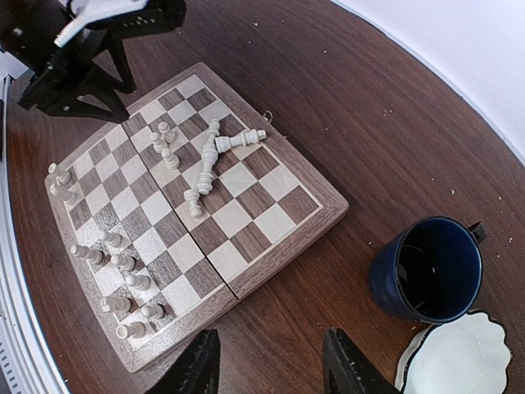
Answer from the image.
how far do the fingers have to go forward to get to the small pawn @ 92,256 about 14.1 cm
Up or down, in the image from the gripper's camera, to point the fingers at the white scalloped bowl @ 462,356? down
Is the fingertip distance to the dark blue mug shorter than 50 cm? yep
Side of the small pawn @ 92,256 with respect to the end effector: left or right? left
How should I move, left or right, to get my gripper in line with the white scalloped bowl? right
Tell me the distance between the camera and the board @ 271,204. about 27.7 cm
how far ahead along the gripper direction is the white scalloped bowl about 6.3 cm
